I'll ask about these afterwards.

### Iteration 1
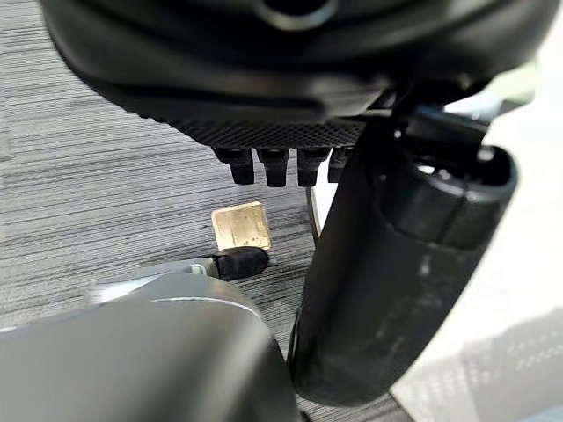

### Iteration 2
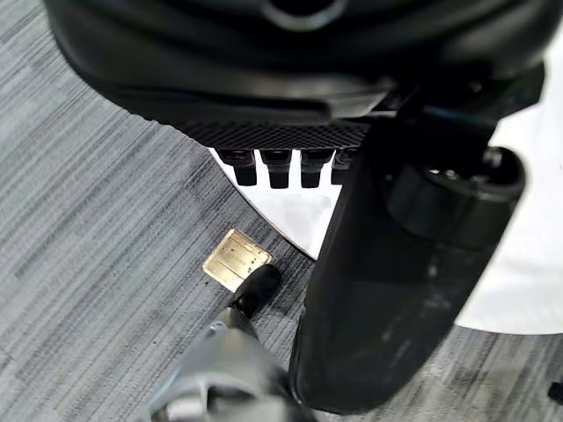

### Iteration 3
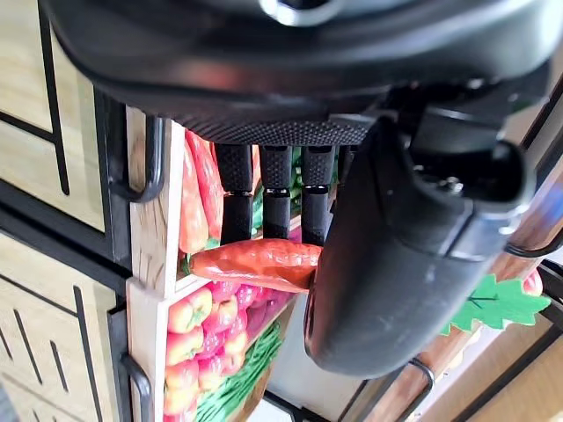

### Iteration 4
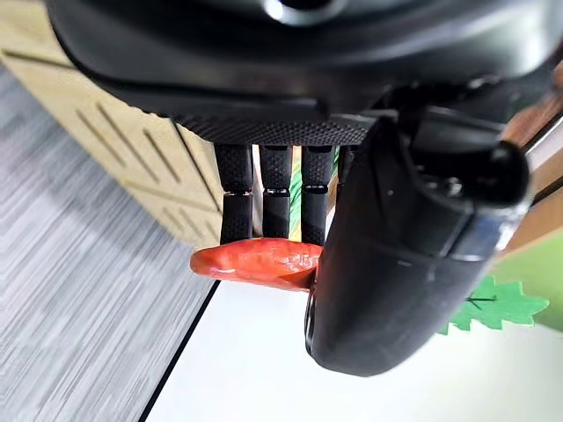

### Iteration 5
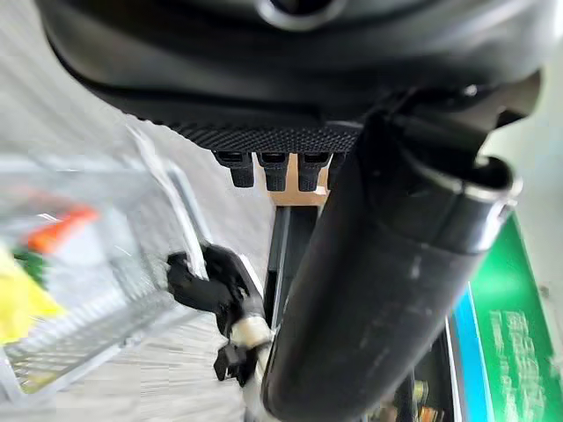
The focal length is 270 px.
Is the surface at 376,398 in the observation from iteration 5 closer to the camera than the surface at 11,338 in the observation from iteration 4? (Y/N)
Y.

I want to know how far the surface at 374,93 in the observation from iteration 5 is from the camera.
4.9 centimetres.

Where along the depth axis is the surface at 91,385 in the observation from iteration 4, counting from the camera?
118.5 centimetres.

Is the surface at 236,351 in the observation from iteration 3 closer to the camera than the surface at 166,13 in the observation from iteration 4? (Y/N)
N.

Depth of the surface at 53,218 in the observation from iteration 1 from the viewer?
55.0 centimetres.

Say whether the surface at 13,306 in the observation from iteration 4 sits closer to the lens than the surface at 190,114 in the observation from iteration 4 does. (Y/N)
N.

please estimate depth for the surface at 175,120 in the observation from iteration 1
6.6 centimetres.

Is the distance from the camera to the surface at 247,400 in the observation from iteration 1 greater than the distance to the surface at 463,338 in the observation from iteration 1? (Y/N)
N.

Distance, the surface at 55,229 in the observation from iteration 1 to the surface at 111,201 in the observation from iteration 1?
11.8 centimetres.

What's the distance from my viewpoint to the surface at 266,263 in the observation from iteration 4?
12.4 centimetres.

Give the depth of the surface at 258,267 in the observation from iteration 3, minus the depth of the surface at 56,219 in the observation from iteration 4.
-68.3 centimetres.

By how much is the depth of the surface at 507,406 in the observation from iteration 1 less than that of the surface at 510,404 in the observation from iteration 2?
38.0 centimetres.

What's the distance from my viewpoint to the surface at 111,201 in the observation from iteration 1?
57.2 centimetres.

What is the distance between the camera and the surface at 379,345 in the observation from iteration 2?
6.2 centimetres.

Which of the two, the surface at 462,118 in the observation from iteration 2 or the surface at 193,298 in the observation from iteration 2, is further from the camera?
The surface at 193,298 in the observation from iteration 2.

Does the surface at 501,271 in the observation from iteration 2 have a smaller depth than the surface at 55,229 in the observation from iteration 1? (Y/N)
Y.

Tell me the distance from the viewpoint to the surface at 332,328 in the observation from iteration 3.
7.8 centimetres.

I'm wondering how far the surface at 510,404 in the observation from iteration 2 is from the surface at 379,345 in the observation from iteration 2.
86.0 centimetres.

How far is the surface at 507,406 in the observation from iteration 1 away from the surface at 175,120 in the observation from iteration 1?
36.2 centimetres.

